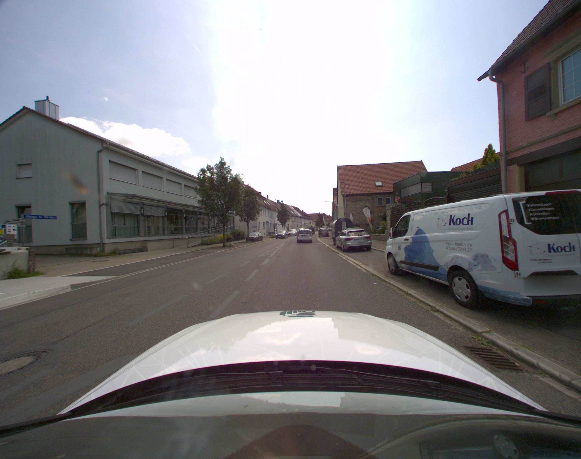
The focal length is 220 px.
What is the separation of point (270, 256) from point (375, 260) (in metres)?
5.67

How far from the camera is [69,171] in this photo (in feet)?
51.5

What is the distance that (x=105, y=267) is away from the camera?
11.0 metres

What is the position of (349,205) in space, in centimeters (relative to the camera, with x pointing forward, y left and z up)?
(3718, -933, 388)

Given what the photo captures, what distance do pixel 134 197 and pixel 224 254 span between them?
8.31 m

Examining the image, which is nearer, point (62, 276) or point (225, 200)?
point (62, 276)

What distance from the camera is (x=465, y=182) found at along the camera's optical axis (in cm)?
1071

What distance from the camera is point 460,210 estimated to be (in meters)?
4.07

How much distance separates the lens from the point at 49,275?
9061mm

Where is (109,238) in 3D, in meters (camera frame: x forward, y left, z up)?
(15.77, 13.41, -0.76)

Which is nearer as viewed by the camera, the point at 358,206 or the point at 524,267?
the point at 524,267

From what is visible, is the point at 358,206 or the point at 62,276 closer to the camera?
the point at 62,276

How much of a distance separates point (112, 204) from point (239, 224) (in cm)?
2753

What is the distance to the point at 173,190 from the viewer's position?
23187mm

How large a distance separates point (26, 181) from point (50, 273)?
12.6 m

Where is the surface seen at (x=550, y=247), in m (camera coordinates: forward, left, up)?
(3.15, -3.71, -0.27)

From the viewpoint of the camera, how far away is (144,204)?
1903cm

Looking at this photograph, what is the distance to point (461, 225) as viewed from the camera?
13.2 ft

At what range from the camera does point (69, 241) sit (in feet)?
51.6

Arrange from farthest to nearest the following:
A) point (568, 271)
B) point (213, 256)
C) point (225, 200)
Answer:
point (225, 200) → point (213, 256) → point (568, 271)

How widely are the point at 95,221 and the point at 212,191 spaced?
9.95 meters

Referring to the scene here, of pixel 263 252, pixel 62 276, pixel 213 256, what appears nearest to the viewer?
pixel 62 276

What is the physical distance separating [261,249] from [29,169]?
18.3 metres
